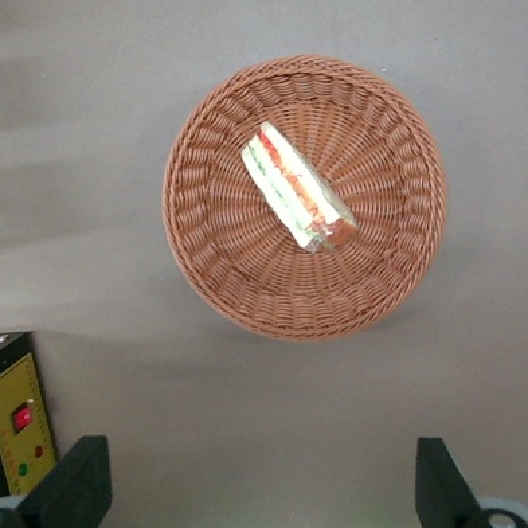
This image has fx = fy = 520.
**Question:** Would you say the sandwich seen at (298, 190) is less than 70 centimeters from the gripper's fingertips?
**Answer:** Yes.

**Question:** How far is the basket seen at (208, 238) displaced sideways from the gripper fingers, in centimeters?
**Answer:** left: 9.5

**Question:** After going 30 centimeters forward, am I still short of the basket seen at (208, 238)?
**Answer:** Yes.

